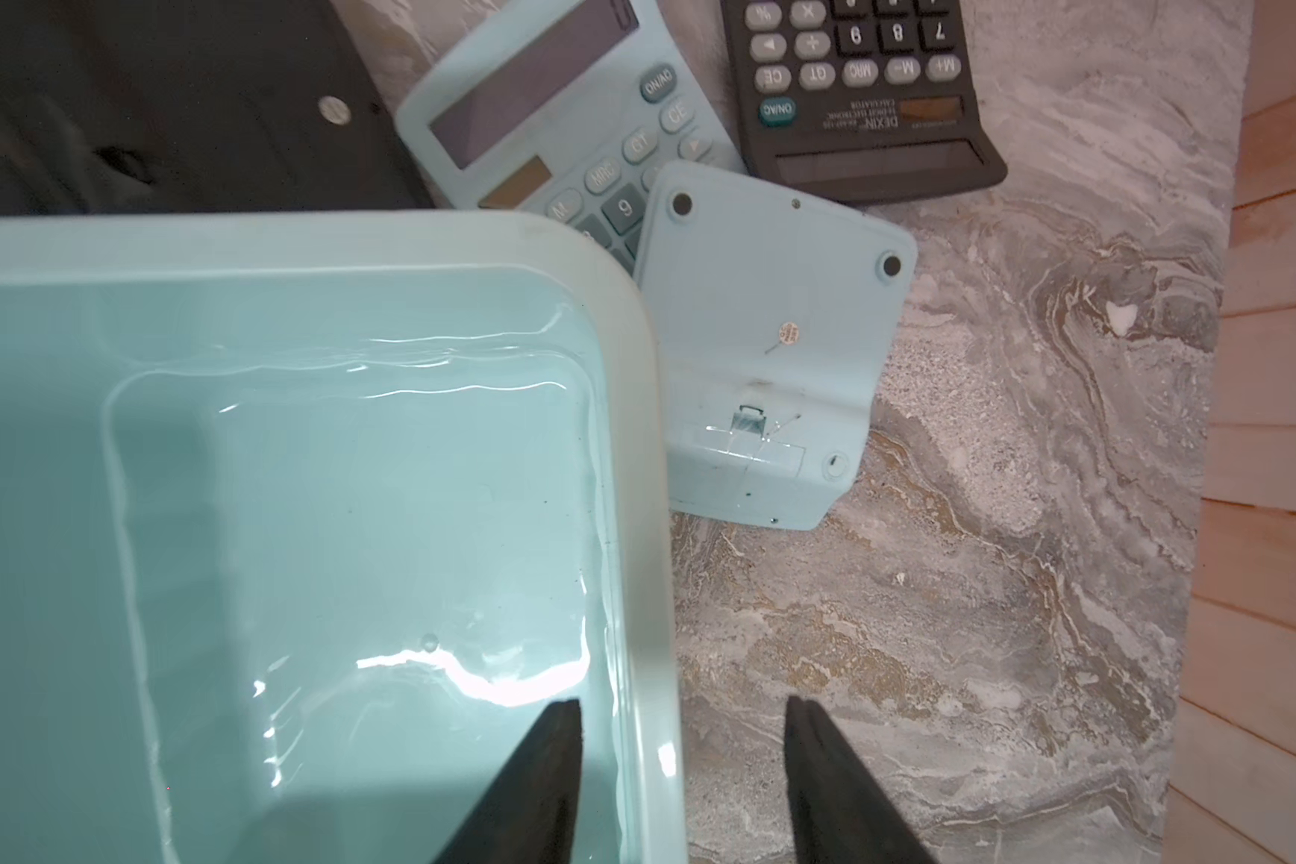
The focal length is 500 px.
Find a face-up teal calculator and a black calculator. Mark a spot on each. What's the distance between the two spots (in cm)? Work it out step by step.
Face-up teal calculator: pixel (545, 122), depth ≈ 21.6 cm
Black calculator: pixel (858, 107), depth ≈ 24.1 cm
Gap across the image ≈ 14.6 cm
Depth gap = 24.1 − 21.6 = 2.5 cm
Straight-line distance = √(gap across the image² + depth gap²) = √(14.6² + 2.5²) = 14.8 cm
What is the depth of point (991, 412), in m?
0.29
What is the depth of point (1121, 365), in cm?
30.1
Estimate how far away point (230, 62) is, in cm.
17.8
